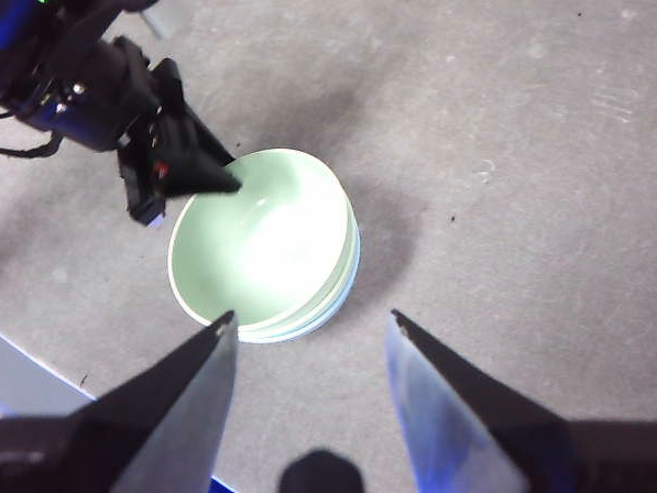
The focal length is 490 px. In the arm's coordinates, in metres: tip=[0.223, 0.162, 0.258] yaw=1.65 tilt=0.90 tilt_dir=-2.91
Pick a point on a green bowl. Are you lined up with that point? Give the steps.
Green bowl: pixel (256, 251)
Where the gripper would land if it went straight down: (374, 439)
Offset right in the image ~ -0.085 m
Offset up in the image ~ 0.136 m
Image right, in the arm's axes = (cos(yaw), sin(yaw)) = (cos(1.65), sin(1.65)) = (-0.079, 0.997)
Image up, in the arm's axes = (-sin(yaw), cos(yaw)) = (-0.997, -0.079)
Move = offset right * image right + offset up * image up = -0.085 * (-0.079, 0.997) + 0.136 * (-0.997, -0.079) = (-0.129, -0.095) m
Goal = tip + move = (0.223, 0.162) + (-0.129, -0.095) = (0.094, 0.067) m
Distance to move = sqrt((-0.129)**2 + (-0.095)**2) = 0.160 m
Lined up (within 0.02 m)? 0.160 >= 0.02, so no
